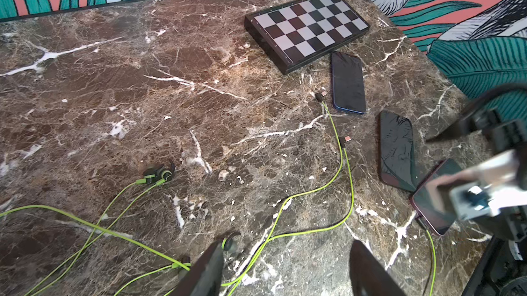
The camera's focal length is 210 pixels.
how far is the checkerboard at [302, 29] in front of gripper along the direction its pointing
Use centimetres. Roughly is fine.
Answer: about 44 cm
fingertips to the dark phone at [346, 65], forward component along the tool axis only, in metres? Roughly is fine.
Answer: about 0.43 m
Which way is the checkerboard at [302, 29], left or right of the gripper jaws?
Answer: right
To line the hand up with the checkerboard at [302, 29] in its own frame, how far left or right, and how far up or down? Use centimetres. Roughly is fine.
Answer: right by 4 cm; up by 6 cm
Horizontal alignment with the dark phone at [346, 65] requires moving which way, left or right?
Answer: right
